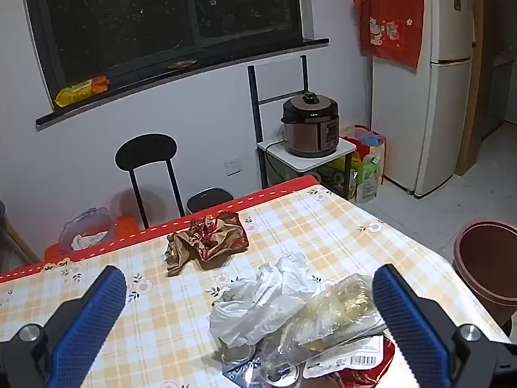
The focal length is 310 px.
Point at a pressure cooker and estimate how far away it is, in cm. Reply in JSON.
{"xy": [309, 123], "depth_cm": 136.8}
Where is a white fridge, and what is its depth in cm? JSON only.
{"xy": [424, 78], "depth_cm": 139.2}
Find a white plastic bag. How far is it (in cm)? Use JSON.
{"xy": [267, 303], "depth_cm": 37.1}
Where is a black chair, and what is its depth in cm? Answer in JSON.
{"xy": [147, 151], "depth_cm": 112.8}
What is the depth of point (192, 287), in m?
0.552
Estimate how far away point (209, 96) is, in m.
1.464
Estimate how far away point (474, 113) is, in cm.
161.1
